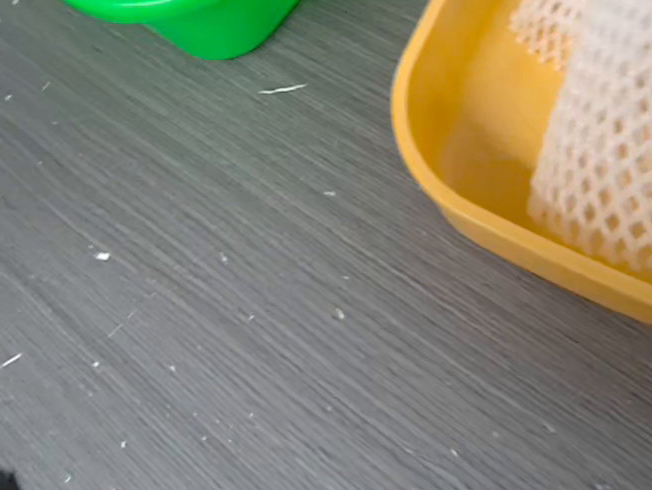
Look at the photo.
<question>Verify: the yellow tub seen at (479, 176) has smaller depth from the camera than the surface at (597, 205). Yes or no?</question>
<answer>No.</answer>
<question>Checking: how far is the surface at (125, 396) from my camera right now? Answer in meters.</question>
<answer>Estimated at 0.312 meters.</answer>
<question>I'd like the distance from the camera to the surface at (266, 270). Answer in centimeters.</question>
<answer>Roughly 31.4 centimeters.</answer>
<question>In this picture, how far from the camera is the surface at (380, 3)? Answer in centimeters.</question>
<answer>Estimated at 34.3 centimeters.</answer>
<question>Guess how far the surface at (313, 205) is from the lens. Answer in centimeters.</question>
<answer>I'd say 31.8 centimeters.</answer>
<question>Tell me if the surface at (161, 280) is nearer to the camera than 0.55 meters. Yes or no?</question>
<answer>Yes.</answer>
